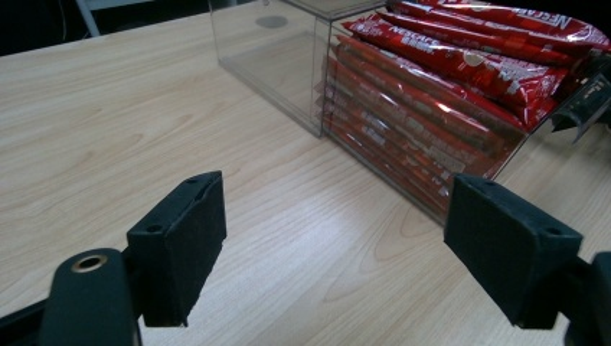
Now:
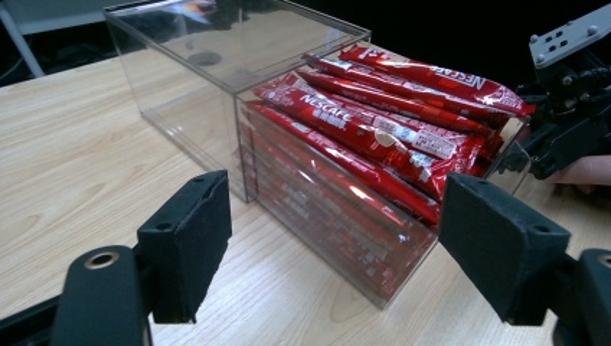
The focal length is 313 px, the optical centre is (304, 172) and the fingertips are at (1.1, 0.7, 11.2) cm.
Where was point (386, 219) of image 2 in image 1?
[471, 129]
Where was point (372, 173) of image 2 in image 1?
[458, 90]
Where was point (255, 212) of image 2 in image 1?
[327, 146]
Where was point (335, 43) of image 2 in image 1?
out of view
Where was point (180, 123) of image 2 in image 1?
[256, 70]
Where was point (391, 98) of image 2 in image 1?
[472, 35]
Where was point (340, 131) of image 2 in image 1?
[428, 56]
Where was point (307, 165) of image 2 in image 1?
[393, 87]
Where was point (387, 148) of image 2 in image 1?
[475, 67]
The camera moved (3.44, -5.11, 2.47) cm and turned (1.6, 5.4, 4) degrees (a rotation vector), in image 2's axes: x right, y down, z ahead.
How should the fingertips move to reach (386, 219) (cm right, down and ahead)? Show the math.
In image 1: (471, 129)
Lens distortion: small
With the camera's turn undone = (471, 129) rotated by (-1.6, -5.4, -4) degrees = (431, 130)
Disparity in y = 130 - 219 = -89 px
Pixels from centre = 130 - 172 = -42 px
Depth = (focal length * move down - pixels from centre * move ahead) / disparity = (313 * (-5.11) - (-42) * 2.47) / (-89) = (-1599.43 - (-103.74)) / (-89) = -1495.69 / (-89) = 16.8 cm
Right of the camera = (x - centre x) * depth / focal length = (386 - 304) * 16.8 / 313 = 4.4 cm
Down from the camera = (y - centre y) * depth / focal length = (219 - 172) * 16.8 / 313 = 2.5 cm
Offset = (right, down, depth) - fingertips = (4.4, 2.5, 16.8) - (1.1, 0.7, 11.2) = (3.3, 1.8, 5.6) cm
Is that point where the fingertips would close? no
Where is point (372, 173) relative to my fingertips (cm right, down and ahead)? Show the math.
In image 1: (458, 90)
Lens distortion: small
With the camera's turn undone = (458, 90) rotated by (-1.6, -5.4, -4) degrees = (417, 93)
Disparity in y = 93 - 173 = -80 px
Pixels from centre = 93 - 172 = -79 px
Depth = (focal length * move down - pixels from centre * move ahead) / disparity = (313 * (-5.11) - (-79) * 2.47) / (-80) = (-1599.43 - (-195.13)) / (-80) = -1404.3 / (-80) = 17.6 cm
Right of the camera = (x - centre x) * depth / focal length = (372 - 304) * 17.6 / 313 = 3.8 cm
Down from the camera = (y - centre y) * depth / focal length = (173 - 172) * 17.6 / 313 = 0.1 cm
Offset = (right, down, depth) - fingertips = (3.8, 0.1, 17.6) - (1.1, 0.7, 11.2) = (2.7, -0.6, 6.4) cm
Is that point where the fingertips would close? no
